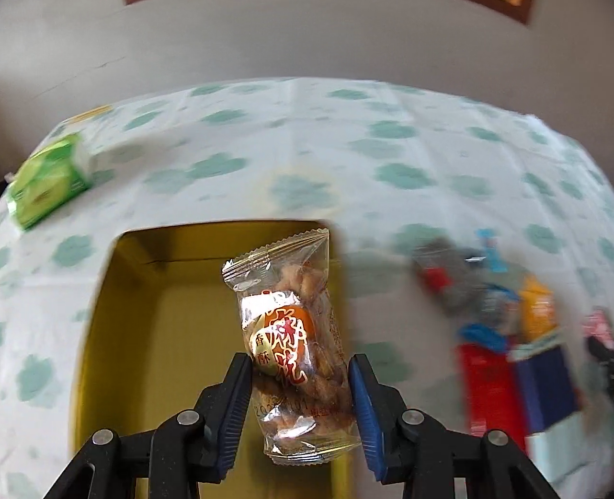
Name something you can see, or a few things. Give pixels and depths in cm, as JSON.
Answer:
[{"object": "open gold-lined box", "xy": [121, 325], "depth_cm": 20.2}]

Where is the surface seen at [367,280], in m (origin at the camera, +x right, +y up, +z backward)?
(0.049, -0.025, -0.237)

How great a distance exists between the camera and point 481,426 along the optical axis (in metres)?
0.156

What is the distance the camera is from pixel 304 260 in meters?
0.126

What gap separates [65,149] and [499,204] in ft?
1.818

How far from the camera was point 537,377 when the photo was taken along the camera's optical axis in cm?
15.1

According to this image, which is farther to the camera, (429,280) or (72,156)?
(72,156)

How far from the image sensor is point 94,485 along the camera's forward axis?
0.124ft

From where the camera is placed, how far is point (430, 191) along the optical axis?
11.91 inches

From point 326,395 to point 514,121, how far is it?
2.068 ft

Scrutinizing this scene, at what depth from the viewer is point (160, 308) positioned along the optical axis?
0.220 meters

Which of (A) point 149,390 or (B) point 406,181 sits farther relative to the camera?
(B) point 406,181

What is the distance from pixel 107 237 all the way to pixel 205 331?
0.165 meters

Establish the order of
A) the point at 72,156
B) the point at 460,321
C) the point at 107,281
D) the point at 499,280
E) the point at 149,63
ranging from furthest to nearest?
the point at 149,63 → the point at 72,156 → the point at 499,280 → the point at 460,321 → the point at 107,281

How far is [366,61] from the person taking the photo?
0.963m

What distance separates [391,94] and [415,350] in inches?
16.69

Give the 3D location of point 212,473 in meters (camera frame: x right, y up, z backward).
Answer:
(-0.024, -0.057, -0.057)

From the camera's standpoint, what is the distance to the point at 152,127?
0.389 metres
